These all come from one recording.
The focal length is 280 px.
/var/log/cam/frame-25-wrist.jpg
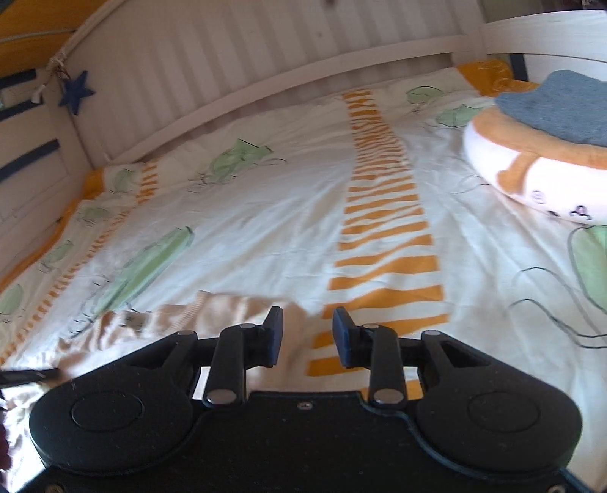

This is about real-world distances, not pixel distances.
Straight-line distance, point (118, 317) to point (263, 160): fifty-eight centimetres.
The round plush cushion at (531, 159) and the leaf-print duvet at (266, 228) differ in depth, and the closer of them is the round plush cushion.
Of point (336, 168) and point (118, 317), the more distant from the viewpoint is point (336, 168).
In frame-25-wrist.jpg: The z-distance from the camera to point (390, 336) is nine centimetres.
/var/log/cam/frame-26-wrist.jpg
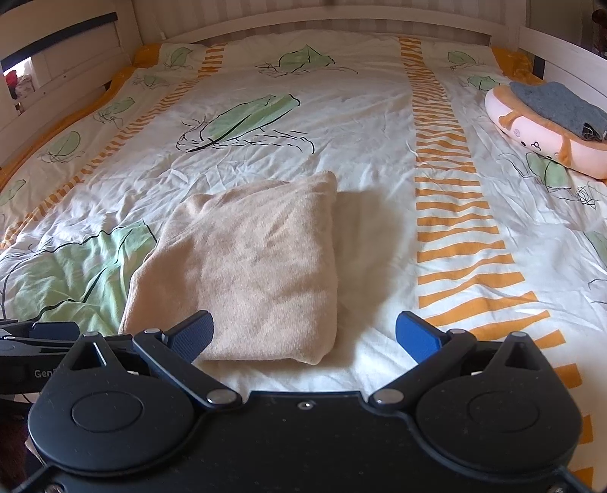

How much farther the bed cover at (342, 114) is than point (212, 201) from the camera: twenty-one centimetres.
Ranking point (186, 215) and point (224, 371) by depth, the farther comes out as point (186, 215).
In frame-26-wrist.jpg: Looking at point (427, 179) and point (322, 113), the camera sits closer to point (427, 179).
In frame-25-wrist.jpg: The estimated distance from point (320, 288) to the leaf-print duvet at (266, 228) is sixteen centimetres.
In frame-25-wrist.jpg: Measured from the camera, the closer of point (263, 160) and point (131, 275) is point (131, 275).
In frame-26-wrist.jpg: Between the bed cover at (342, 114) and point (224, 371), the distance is fifty-two centimetres.
